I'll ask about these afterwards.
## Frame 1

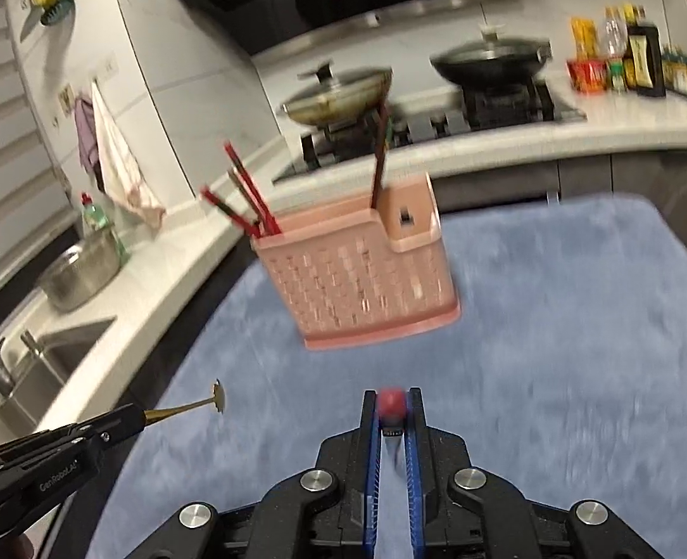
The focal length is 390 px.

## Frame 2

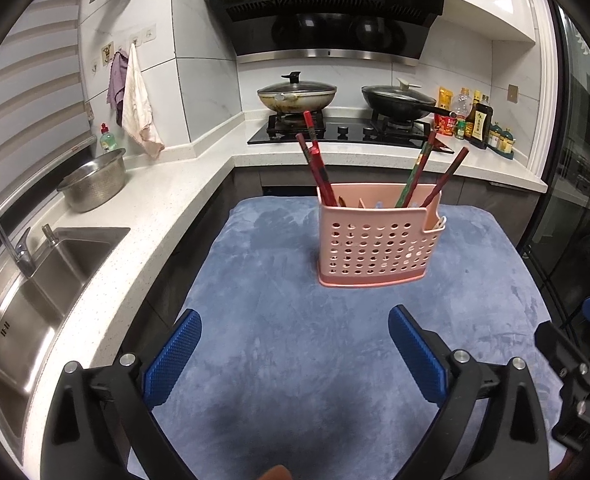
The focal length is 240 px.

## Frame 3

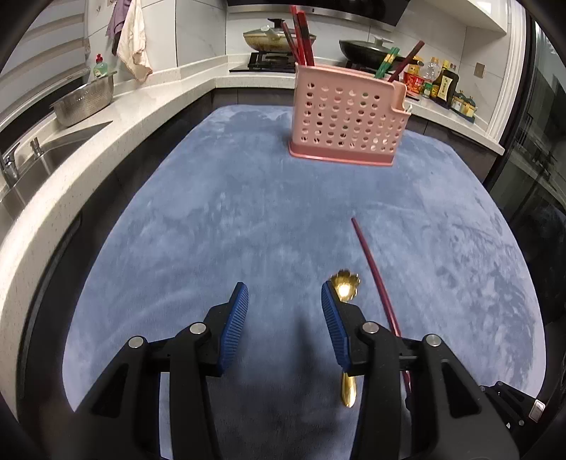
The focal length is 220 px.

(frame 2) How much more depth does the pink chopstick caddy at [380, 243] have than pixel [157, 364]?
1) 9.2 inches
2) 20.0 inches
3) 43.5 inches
1
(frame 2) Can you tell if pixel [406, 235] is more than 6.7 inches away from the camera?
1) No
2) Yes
2
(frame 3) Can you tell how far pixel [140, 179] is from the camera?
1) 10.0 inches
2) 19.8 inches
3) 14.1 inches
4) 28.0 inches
3
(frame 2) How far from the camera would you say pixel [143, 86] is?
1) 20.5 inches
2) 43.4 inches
1
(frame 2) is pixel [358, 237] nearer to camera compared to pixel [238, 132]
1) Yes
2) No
1
